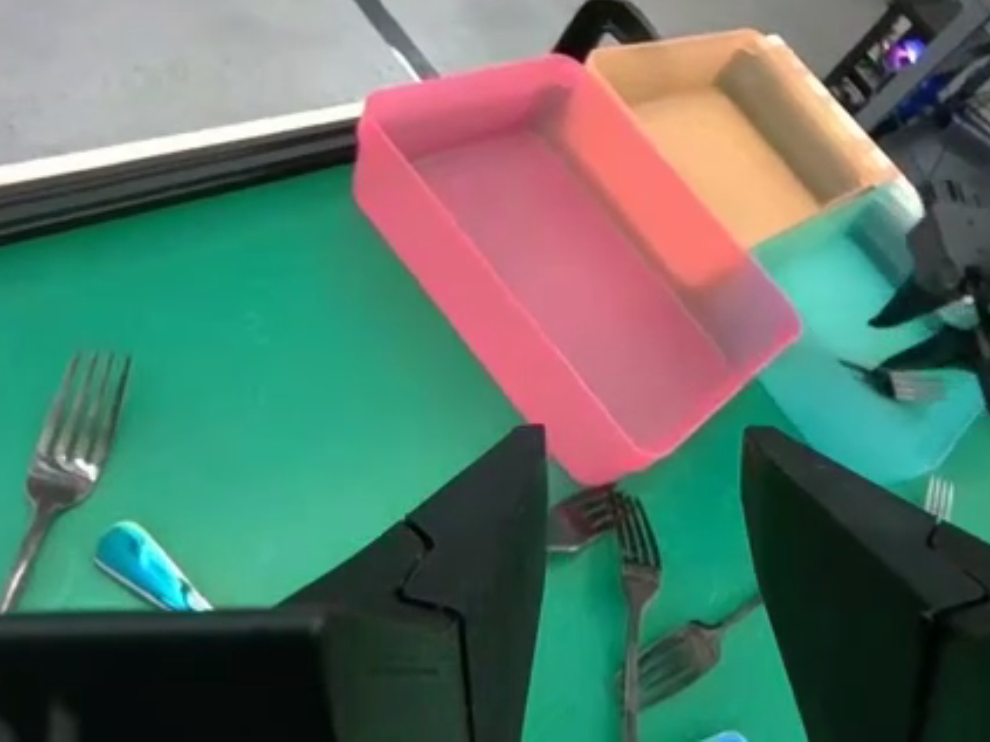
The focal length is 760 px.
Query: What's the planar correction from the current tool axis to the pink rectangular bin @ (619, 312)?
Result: right 1.7 cm, down 11.0 cm
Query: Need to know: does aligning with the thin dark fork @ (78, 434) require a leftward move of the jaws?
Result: yes
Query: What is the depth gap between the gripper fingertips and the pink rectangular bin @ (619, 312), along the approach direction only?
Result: about 39.1 cm
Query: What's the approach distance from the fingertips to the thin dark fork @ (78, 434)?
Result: about 18.4 cm
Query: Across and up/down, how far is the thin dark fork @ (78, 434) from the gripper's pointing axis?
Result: left 22.0 cm, down 9.4 cm
